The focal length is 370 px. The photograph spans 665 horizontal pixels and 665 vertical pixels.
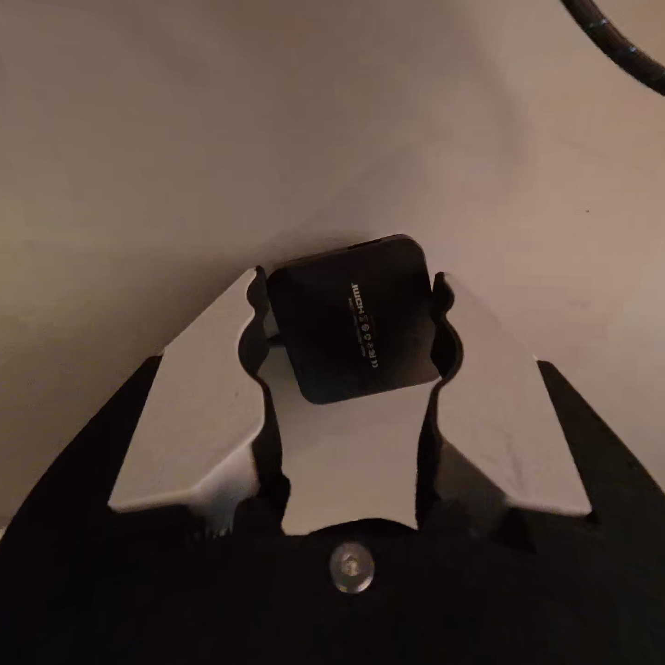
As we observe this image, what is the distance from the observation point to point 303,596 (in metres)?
0.049

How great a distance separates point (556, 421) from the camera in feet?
0.243

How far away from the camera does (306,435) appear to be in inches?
7.31

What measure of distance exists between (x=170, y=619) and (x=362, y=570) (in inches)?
0.95

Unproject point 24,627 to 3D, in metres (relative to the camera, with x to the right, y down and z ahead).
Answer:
(-0.039, 0.037, 0.051)

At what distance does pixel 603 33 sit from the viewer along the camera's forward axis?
118 mm

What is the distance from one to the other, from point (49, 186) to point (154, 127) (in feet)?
0.148

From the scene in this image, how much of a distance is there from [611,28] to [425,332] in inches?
4.84

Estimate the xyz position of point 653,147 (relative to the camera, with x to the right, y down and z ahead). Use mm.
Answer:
(156, -90, 168)

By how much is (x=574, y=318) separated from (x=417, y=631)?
188mm

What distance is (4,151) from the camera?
13.8cm

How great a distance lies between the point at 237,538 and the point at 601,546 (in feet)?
0.176

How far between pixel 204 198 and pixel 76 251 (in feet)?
0.176

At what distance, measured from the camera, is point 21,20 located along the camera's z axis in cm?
12.8

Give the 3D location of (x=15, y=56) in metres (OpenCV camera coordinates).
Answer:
(-0.110, -0.097, 0.131)

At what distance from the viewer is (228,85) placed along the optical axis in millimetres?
141

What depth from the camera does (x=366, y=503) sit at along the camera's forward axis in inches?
7.90

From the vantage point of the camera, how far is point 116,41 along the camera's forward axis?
133 millimetres
